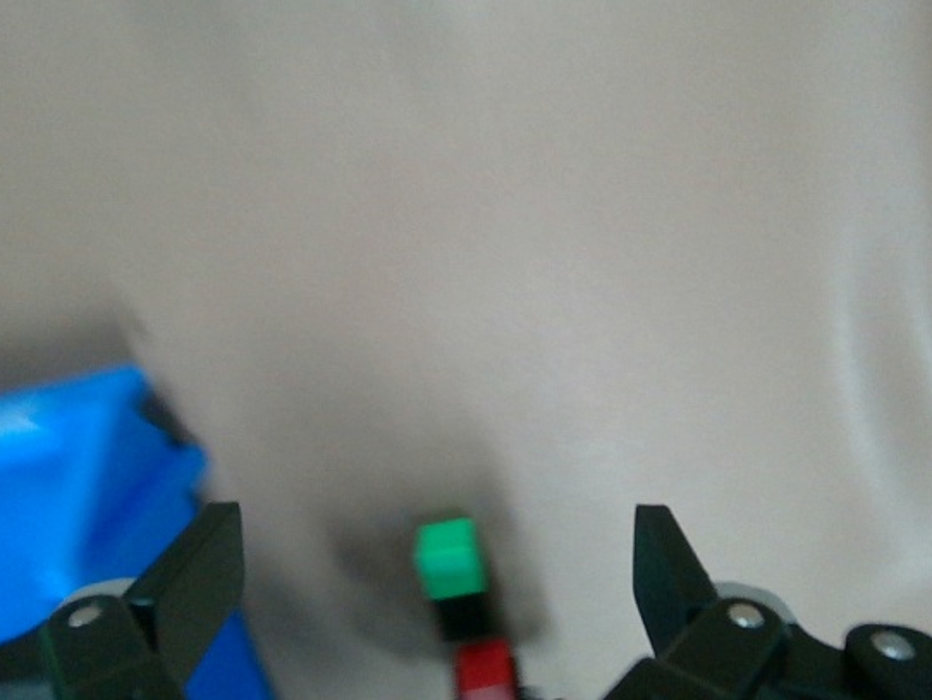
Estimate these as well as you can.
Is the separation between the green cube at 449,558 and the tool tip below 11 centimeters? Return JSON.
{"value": false}
